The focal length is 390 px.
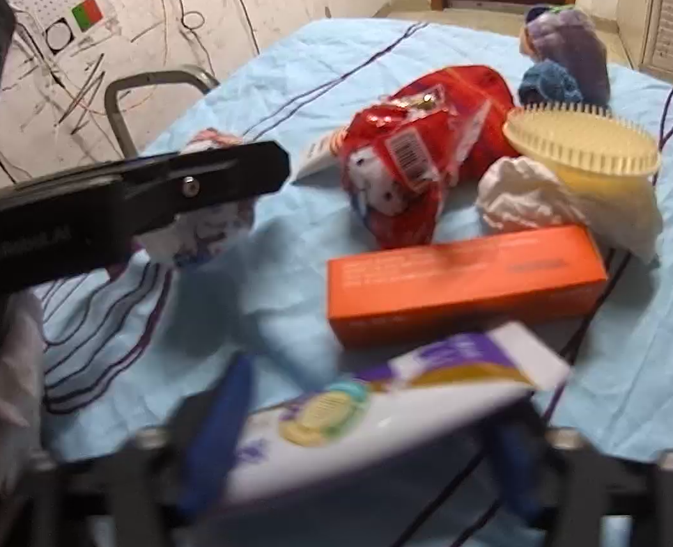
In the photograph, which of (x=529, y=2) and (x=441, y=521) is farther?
(x=529, y=2)

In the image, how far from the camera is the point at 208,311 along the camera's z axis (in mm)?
161

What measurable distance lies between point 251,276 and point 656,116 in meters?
0.25

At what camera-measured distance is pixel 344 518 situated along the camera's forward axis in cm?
10.5

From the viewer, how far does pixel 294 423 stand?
0.09 meters

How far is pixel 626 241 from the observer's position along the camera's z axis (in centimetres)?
11.4

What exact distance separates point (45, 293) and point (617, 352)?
0.984 ft

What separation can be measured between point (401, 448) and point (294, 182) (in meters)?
0.15

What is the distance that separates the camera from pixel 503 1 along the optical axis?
182.4 centimetres

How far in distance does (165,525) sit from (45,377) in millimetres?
166

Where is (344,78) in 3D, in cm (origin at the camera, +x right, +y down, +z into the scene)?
(0.5, -13.4, 24.7)

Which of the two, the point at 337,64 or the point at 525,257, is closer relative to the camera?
the point at 525,257

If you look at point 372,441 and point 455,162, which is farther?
point 455,162

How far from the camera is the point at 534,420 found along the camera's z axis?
0.08 metres

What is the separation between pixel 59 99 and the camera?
0.69 metres

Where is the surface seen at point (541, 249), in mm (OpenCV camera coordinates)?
(66, -7, 114)

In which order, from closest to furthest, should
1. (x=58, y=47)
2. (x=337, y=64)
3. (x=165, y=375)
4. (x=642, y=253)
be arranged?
1. (x=642, y=253)
2. (x=165, y=375)
3. (x=337, y=64)
4. (x=58, y=47)

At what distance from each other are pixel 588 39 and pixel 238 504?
253 millimetres

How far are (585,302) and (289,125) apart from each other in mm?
190

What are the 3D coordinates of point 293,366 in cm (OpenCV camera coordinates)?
(-1.6, 3.3, 13.7)

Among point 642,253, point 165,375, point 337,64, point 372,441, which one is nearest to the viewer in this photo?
point 372,441

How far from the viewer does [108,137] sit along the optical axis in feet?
2.79

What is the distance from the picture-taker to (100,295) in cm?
18.6
